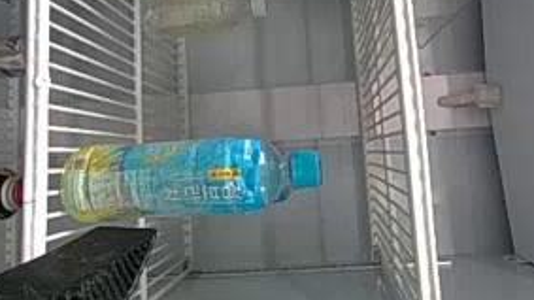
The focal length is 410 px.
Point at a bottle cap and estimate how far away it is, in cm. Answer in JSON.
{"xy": [304, 161], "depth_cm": 33.5}
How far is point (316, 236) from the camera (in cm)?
62.2
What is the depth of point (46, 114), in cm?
31.1
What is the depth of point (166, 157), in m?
0.327
